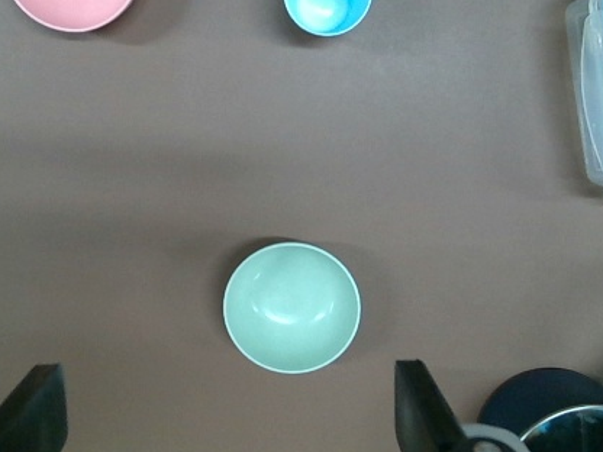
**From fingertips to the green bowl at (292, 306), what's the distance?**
Approx. 44.7 cm

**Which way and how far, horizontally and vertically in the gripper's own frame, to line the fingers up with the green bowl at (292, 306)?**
4.0 cm right and 14.2 cm down

